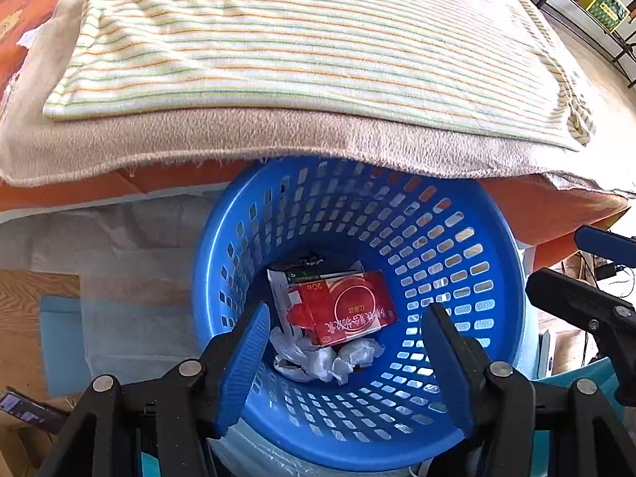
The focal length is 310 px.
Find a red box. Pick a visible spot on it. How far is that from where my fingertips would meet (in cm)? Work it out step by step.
Where the fingertips would meet: at (342, 309), depth ≈ 13.1 cm
Red box: at (340, 309), depth ≈ 35.5 cm
Ahead = object depth − fingertip depth = 35.5 − 13.1 = 22.4 cm
Right of the fingertips ≈ -0.2 cm
Down from the fingertips ≈ 6.0 cm
Straight-line distance = √(ahead² + right² + down²) = √(22.4² + (-0.2)² + 6.0²) = 23.2 cm
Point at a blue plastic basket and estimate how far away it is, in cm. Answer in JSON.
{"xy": [439, 240], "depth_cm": 31.0}
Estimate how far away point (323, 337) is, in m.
0.324
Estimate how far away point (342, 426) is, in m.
0.214
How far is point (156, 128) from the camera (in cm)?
13.0
